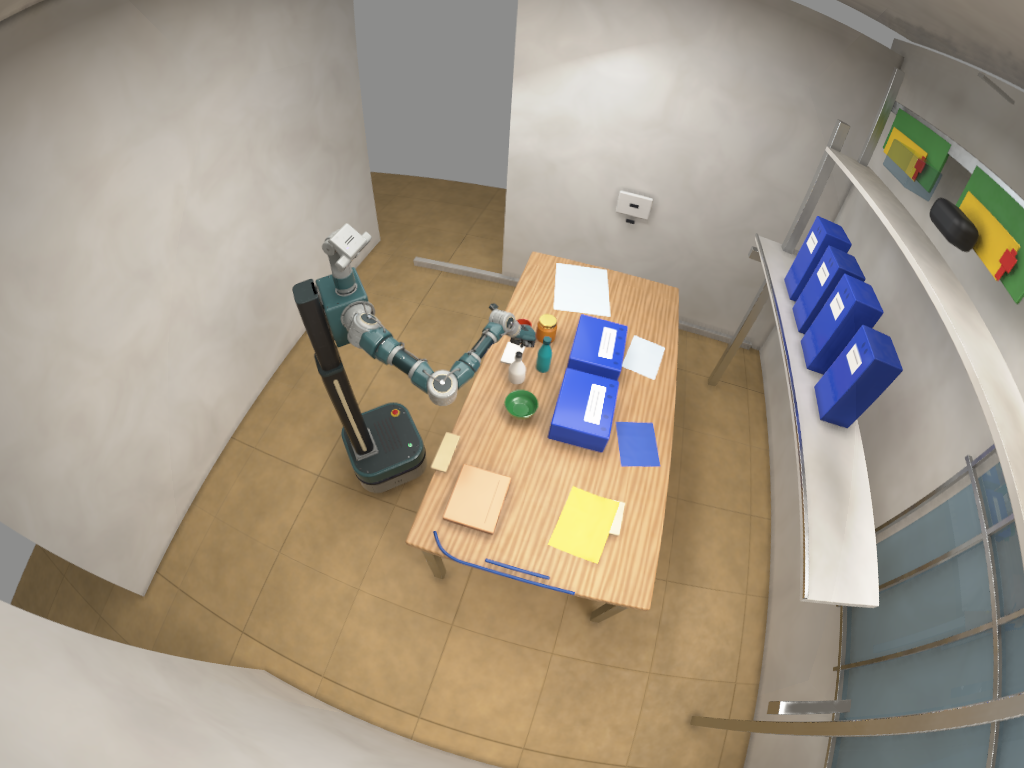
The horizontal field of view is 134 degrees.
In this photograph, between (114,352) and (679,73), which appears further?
(679,73)

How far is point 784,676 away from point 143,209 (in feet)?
12.072

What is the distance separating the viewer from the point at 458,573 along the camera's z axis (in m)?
2.036

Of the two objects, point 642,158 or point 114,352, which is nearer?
point 114,352

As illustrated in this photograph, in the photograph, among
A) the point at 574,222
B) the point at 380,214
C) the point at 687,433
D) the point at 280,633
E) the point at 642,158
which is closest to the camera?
the point at 280,633

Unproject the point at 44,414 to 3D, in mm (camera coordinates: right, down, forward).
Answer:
(-1918, 125, 1056)

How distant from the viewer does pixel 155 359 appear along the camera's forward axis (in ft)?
5.488

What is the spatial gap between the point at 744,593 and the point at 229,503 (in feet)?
9.724

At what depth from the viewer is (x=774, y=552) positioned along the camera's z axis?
2.084m

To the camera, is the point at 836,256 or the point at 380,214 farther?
the point at 380,214

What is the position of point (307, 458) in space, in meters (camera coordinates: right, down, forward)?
(-1.201, 0.437, 2.360)

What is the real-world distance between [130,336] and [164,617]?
153.5cm

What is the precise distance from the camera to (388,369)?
2797mm

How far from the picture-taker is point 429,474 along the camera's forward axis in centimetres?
236.3

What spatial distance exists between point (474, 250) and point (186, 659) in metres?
3.467

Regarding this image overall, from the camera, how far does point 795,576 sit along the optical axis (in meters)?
1.785

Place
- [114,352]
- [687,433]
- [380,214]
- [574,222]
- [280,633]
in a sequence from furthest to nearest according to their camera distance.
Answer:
[380,214] → [574,222] → [687,433] → [280,633] → [114,352]

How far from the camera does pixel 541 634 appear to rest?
1866mm

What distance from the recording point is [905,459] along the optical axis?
1.237 m

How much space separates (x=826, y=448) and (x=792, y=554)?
3.494ft

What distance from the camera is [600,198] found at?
2616 millimetres

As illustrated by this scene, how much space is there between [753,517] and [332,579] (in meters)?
2.386

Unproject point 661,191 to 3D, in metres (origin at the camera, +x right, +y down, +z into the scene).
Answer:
(0.931, -1.198, 2.443)
